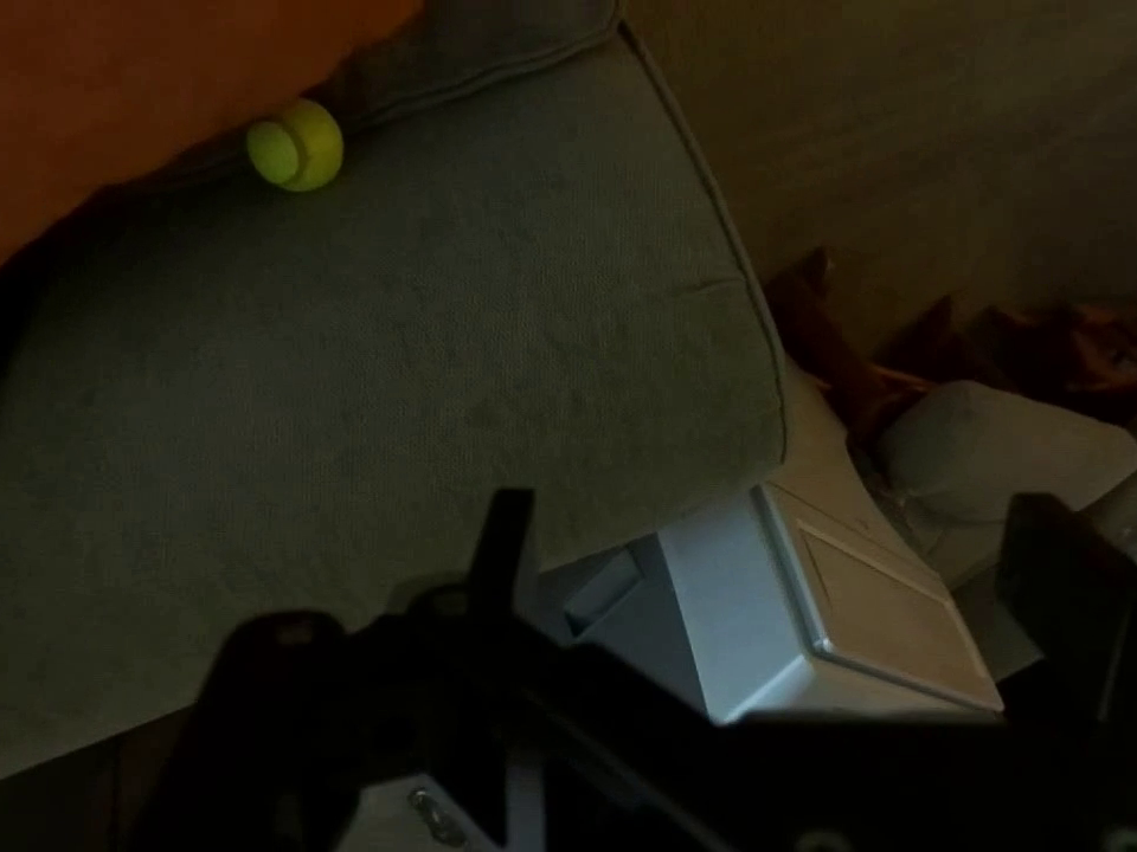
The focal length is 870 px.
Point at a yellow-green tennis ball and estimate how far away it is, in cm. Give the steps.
Location: (297, 137)
Edges: (257, 171), (338, 127)
Apparent size = sqrt((338 - 257)^2 + (171 - 127)^2) = 92 px
Actual size ≈ 6.0 cm
Distance = focal length * actual size / apparent size = 870 * 6.0 / 92 = 56.7 cm
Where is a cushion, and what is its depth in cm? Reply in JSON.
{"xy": [982, 445], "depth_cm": 109.9}
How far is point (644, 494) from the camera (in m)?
0.606
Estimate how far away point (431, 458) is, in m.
0.559
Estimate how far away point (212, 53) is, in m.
0.441
